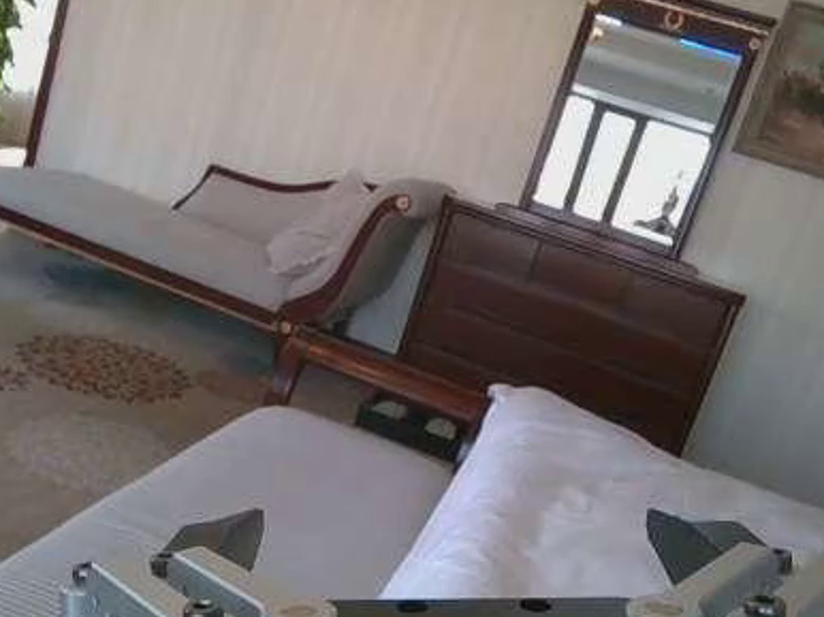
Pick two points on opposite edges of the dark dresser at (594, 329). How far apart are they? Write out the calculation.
Physical span ≈ 112.6 cm
Edges: (426, 274), (714, 369)
Apparent span = √((714 − 426)² + (369 − 274)²) = 303 px
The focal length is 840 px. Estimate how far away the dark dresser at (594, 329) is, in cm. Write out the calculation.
Depth = focal length × physical span ÷ apparent span = 840 × 112.6 ÷ 303 = 312.2 cm
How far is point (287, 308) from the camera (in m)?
3.131
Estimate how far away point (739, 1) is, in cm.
330.5
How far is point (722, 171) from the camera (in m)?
3.413
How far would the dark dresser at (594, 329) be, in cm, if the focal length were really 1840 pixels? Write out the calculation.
Depth = focal length × physical span ÷ apparent span = 1840 × 112.6 ÷ 303 = 683.8 cm
